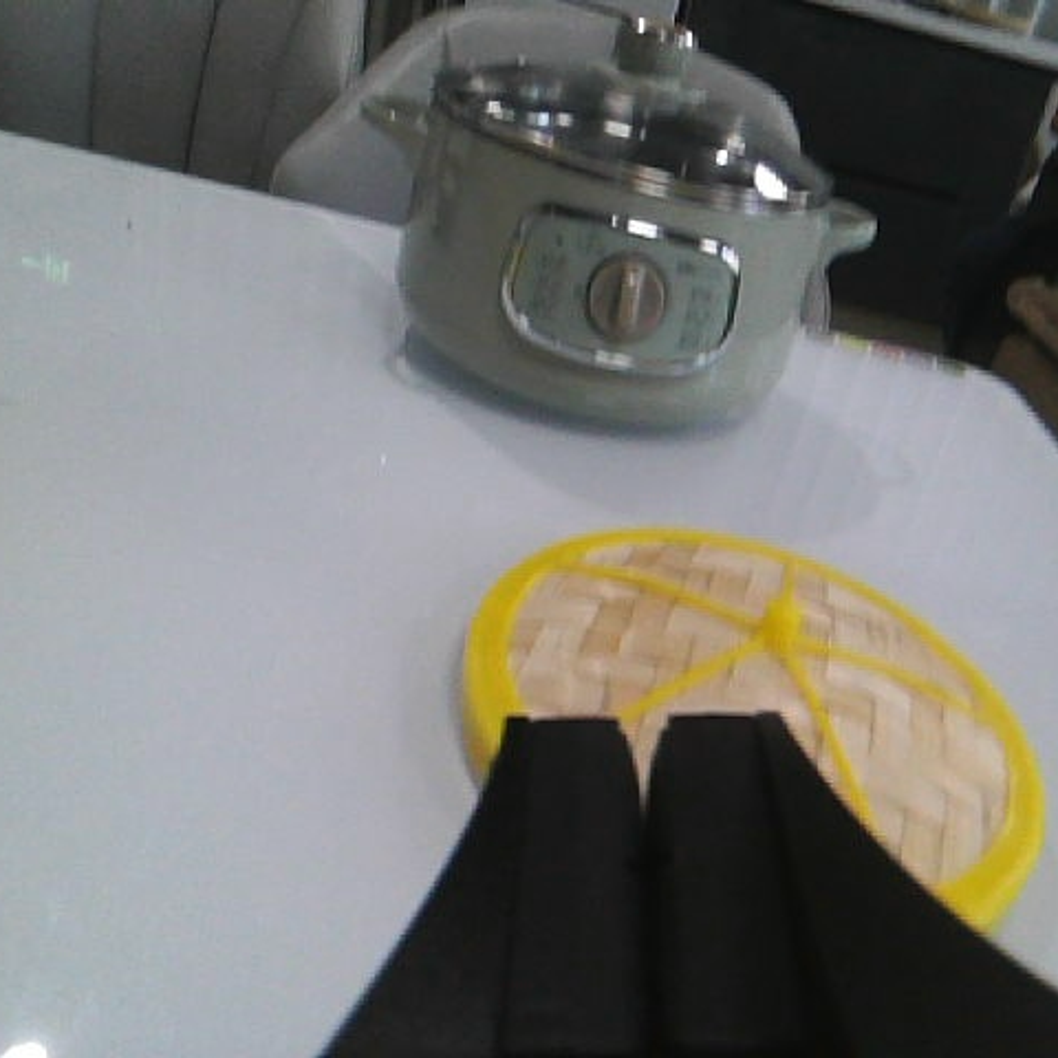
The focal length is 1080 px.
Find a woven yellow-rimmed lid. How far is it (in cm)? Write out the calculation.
Pixel: (635, 627)
Opposite edges: (478, 612), (1040, 788)
Size in pixels = √((1040 - 478)² + (788 - 612)²) = 589 px
True size ≈ 21.7 cm
Depth = focal length × true size / size in pixels = 1080 × 21.7 / 589 = 39.8 cm
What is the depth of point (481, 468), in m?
0.55
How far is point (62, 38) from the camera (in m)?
1.32
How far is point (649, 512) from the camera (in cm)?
55.3
